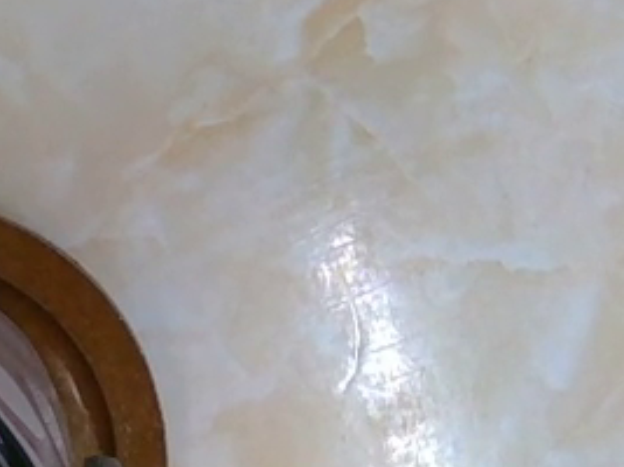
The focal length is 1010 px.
Give the depth of the point at 557,379 relative to the camera. Answer: Roughly 23.0 centimetres
Does the point at 377,108 lie beyond 40 centimetres of the camera? Return a boolean. Answer: False
Estimate how far the point at 211,365 lies from the point at 274,8 in the physical scene. Answer: Roughly 7.4 centimetres
I'd like the distance from the camera to the point at 211,365. Answer: Roughly 21.4 centimetres
Work out how far the point at 283,402 is from the camera's viewpoint. Answer: Roughly 21.7 centimetres
Give the depth of the point at 351,148 relative to the camera. Answer: Roughly 21.8 centimetres
